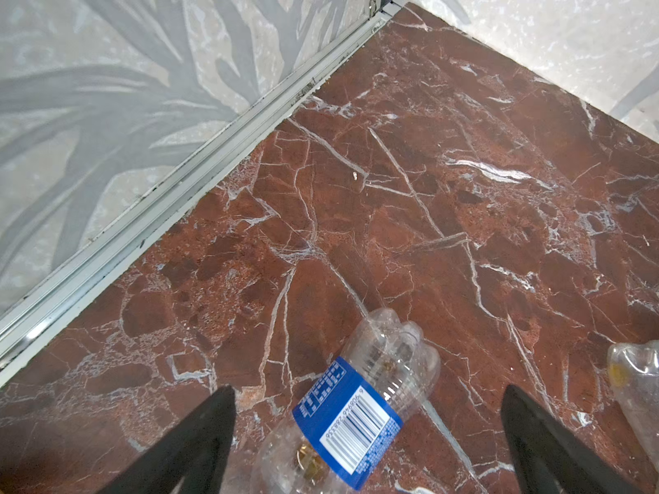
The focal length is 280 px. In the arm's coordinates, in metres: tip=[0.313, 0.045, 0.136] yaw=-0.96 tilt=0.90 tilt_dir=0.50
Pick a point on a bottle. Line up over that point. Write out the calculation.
Bottle: at (370, 392)
Where the gripper would land: (346, 396)
Offset right in the picture: about 0.013 m
Offset up in the picture: about 0.003 m
Picture right, in the arm's axes = (cos(yaw), sin(yaw)) = (cos(-0.96), sin(-0.96)) = (0.574, -0.819)
Picture up, in the arm's axes = (-sin(yaw), cos(yaw)) = (0.819, 0.574)
Move = offset right * picture right + offset up * picture up = 0.013 * (0.574, -0.819) + 0.003 * (0.819, 0.574) = (0.010, -0.009) m
Target = tip + move = (0.313, 0.045) + (0.010, -0.009) = (0.323, 0.036) m
Length of the move = sqrt(0.010^2 + (-0.009)^2) = 0.013 m
Already lined up (within 0.02 m)? 0.013 < 0.02, so yes
